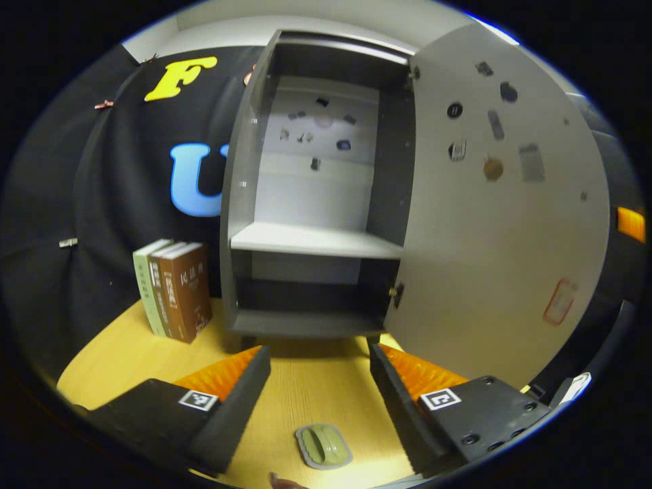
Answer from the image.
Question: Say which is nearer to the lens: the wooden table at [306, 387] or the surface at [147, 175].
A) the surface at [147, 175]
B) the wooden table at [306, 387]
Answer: B

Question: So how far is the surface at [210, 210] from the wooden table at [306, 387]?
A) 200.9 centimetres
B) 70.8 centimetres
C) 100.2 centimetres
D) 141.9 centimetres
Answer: B

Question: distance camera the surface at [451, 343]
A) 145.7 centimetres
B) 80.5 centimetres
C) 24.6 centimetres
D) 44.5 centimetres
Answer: C

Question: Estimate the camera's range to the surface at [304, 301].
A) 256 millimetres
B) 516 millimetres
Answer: B

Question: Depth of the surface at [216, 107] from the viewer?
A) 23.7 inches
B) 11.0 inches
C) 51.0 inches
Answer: A

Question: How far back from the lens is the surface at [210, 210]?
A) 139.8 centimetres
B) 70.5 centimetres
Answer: B

